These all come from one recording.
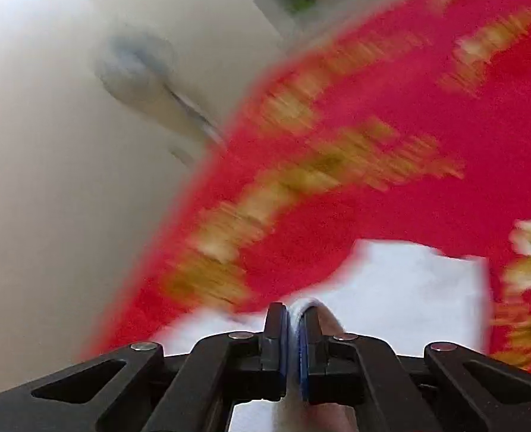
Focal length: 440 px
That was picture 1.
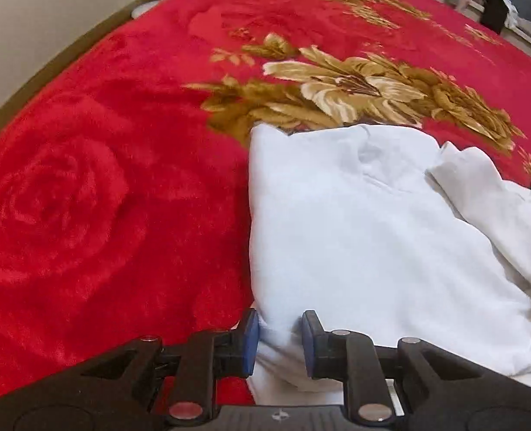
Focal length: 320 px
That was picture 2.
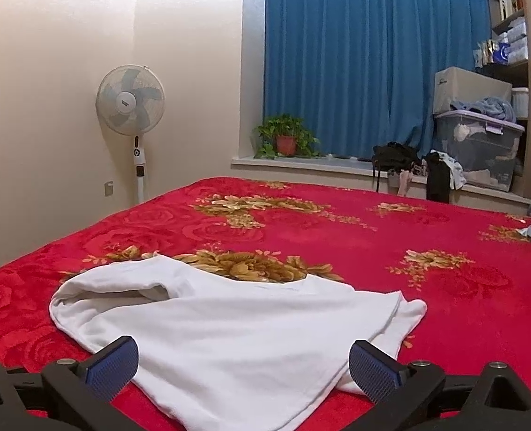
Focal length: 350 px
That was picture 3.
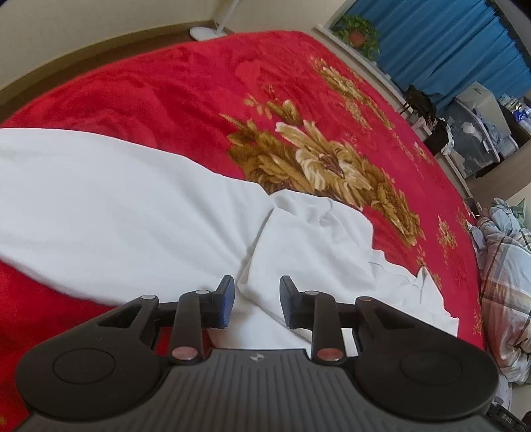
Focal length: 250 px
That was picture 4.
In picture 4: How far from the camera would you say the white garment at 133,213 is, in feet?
0.6ft.
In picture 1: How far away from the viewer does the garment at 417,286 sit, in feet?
1.4ft.
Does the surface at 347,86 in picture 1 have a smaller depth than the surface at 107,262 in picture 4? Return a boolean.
False
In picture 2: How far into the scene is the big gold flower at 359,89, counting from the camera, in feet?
1.2ft.
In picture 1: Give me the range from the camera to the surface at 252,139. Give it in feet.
4.1ft.
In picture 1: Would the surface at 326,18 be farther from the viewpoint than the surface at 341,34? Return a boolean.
True
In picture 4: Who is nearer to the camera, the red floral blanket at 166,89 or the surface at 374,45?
The red floral blanket at 166,89.
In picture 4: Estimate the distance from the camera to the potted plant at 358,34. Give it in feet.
4.8ft.
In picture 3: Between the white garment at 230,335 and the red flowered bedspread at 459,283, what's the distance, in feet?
1.7ft.
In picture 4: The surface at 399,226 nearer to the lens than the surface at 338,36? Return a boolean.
True
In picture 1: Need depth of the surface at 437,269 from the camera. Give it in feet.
1.4ft.
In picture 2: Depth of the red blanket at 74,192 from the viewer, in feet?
0.7ft.
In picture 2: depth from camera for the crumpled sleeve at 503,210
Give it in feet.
0.7ft.
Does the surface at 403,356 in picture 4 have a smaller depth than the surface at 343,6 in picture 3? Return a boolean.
True
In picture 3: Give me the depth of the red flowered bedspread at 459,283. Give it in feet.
2.2ft.
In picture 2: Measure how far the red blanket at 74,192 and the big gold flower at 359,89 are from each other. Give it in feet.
1.1ft.
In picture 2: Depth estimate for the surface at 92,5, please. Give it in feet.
3.7ft.
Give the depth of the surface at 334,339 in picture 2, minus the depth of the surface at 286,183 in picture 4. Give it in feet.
-0.7ft.
